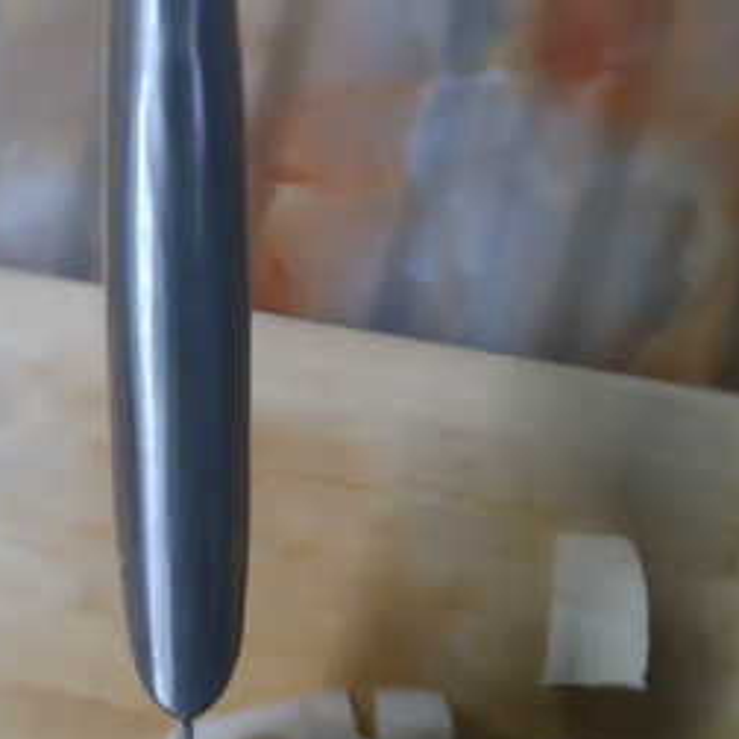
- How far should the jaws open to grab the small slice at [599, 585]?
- about 1.9 cm
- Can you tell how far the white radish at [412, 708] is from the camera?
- about 29.4 cm
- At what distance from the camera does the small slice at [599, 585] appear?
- about 28.0 cm
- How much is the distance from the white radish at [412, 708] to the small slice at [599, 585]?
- about 4.9 cm
